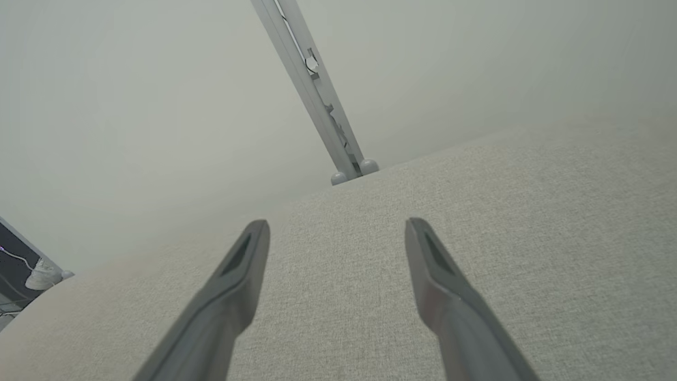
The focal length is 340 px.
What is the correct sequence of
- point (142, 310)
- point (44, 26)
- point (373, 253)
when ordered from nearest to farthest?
point (373, 253), point (142, 310), point (44, 26)

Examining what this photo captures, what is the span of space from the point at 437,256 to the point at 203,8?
663 mm

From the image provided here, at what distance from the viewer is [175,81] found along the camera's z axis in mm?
666

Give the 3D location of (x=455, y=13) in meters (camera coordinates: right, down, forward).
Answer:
(0.198, -0.298, 0.576)

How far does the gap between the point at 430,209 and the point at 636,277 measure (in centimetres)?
15.7

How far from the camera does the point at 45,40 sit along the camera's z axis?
63.7 centimetres

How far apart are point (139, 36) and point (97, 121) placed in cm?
22.7

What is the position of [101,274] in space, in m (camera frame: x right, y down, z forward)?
(-0.395, 0.141, 0.546)

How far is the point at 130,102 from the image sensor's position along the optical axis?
27.29 inches

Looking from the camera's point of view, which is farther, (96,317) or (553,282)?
(96,317)

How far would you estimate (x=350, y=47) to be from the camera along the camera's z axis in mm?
619

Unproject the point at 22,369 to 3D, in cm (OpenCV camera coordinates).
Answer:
(-39.2, 22.2, 39.1)

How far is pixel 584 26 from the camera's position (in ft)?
1.860

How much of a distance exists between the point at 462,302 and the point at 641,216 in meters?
0.241

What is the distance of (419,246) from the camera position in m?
0.094

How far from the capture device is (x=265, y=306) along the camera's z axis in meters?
0.296

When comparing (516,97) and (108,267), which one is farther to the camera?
(516,97)

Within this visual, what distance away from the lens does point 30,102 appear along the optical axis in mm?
707

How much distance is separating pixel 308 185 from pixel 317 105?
184 mm

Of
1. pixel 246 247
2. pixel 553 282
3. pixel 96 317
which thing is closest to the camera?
pixel 246 247

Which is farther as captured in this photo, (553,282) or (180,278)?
(180,278)

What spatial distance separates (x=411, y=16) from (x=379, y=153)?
26.5 cm

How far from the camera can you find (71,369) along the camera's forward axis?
0.343m
